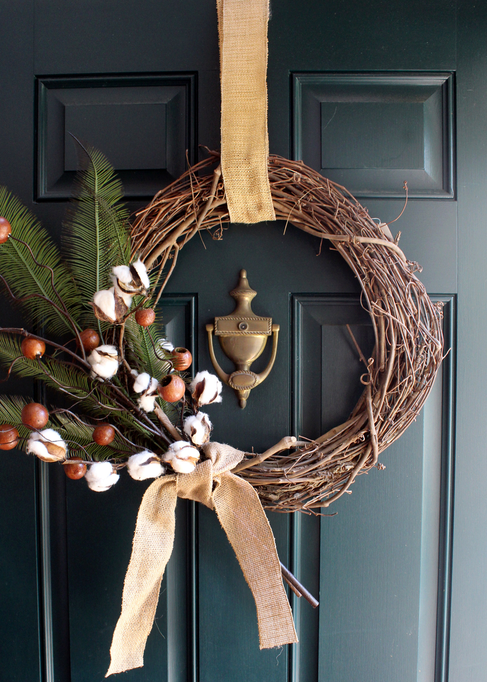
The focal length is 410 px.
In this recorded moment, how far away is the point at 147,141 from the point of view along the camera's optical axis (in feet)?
2.35

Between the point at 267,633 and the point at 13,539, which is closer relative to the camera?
the point at 267,633

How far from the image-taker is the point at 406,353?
63cm

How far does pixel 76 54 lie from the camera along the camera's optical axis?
718 millimetres

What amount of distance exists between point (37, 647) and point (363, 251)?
878 millimetres

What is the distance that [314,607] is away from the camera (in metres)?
0.74

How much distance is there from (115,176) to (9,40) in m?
0.30

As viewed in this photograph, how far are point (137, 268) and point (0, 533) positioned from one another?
59 centimetres

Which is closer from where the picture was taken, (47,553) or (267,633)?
(267,633)

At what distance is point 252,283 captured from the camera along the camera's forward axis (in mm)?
724

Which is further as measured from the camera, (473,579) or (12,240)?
(473,579)

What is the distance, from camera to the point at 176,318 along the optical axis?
2.40 feet

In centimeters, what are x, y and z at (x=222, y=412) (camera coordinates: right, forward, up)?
(-4, 73, -13)

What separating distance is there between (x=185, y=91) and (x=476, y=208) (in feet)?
1.80

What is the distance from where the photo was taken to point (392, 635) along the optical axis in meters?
0.73

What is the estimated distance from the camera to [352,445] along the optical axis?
0.66 m

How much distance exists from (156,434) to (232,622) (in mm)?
394

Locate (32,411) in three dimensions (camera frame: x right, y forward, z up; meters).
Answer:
(-0.24, 0.48, -0.08)

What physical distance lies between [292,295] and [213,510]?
40cm

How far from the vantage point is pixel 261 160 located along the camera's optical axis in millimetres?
633

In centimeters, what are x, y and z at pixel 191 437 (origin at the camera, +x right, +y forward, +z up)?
(-7, 58, -14)
